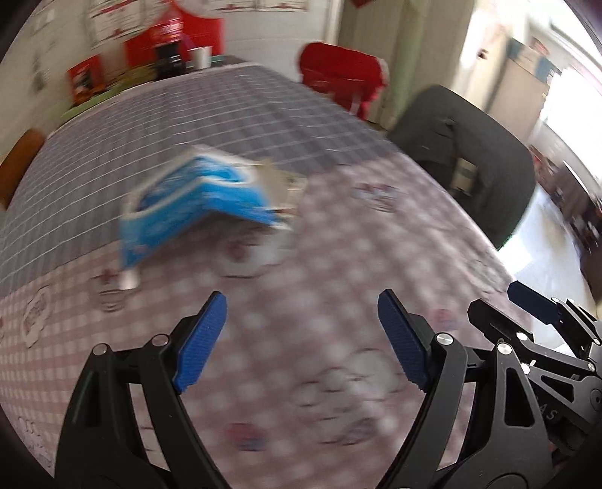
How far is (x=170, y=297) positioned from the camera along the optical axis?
0.165 metres

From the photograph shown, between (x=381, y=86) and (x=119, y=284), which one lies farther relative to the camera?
(x=381, y=86)

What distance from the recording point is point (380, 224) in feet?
0.771

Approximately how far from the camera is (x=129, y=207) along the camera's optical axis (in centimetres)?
17.7

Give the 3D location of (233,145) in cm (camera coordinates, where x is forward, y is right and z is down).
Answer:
(30.1, -9.7, -12.2)

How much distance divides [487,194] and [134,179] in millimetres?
777

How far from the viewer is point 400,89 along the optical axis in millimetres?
1689

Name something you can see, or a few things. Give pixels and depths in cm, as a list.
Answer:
- red chair (342, 78): 74.7 cm
- cup (199, 56): 60.3 cm
- pink patterned cloth (301, 375): 14.1 cm
- pale torn packet (280, 181): 23.9 cm
- grey checked cloth (210, 113): 37.0 cm
- dark chair (474, 158): 52.5 cm

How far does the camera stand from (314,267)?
0.198 m

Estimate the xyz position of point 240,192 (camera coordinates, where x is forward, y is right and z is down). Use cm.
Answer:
(18.4, -5.1, -3.3)

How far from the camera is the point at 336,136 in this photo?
0.340m

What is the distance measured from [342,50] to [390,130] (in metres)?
0.417

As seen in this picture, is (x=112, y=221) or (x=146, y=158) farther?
(x=146, y=158)

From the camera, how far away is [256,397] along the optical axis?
128 mm

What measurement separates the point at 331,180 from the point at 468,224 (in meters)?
0.193

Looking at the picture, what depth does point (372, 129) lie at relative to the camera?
0.372 meters

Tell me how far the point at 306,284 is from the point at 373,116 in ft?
7.657

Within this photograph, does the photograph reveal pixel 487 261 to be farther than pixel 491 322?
Yes
